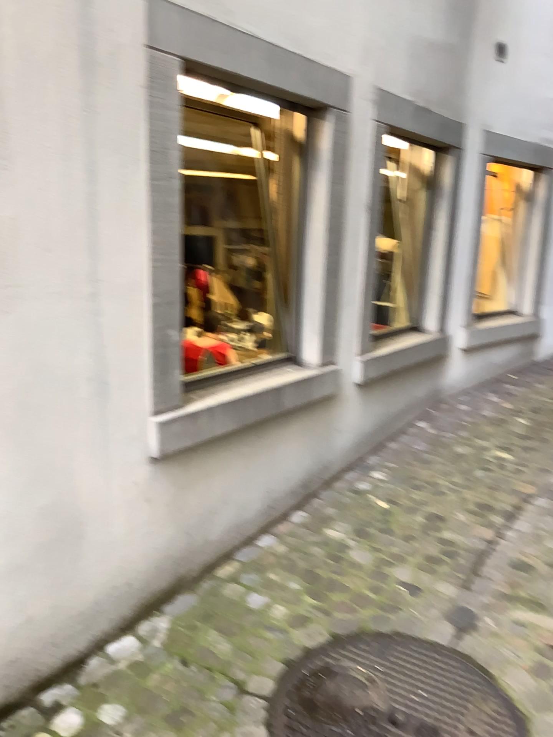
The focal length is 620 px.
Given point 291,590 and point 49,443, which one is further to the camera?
point 291,590

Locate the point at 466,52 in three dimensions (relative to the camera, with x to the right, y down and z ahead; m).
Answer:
(1.11, -1.79, 3.56)

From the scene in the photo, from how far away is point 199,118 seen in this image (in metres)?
2.55

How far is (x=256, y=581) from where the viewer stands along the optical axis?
2.40 metres

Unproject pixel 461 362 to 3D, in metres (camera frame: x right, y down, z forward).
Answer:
(1.25, 0.02, 4.14)

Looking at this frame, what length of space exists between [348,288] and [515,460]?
1457 mm

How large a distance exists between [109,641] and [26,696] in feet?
0.97

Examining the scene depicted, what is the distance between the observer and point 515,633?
2113mm

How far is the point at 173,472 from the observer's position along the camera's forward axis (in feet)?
7.09

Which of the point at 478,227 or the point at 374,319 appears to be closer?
the point at 374,319

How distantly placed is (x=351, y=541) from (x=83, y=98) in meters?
1.99

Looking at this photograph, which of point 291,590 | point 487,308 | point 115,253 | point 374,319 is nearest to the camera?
point 115,253

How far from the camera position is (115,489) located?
1.96 metres

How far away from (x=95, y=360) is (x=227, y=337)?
2.63 metres

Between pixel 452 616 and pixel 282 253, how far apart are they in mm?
1807

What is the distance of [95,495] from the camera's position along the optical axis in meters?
1.90

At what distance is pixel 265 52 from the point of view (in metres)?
2.20

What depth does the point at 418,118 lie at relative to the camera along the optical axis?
10.3 ft

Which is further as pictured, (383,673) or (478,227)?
(478,227)

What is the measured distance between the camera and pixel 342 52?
257cm

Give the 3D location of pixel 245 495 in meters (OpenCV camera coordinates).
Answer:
(-0.13, 0.55, 2.52)

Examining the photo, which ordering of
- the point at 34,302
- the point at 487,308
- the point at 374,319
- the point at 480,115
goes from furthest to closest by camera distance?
1. the point at 487,308
2. the point at 480,115
3. the point at 374,319
4. the point at 34,302

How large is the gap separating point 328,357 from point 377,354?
0.41m
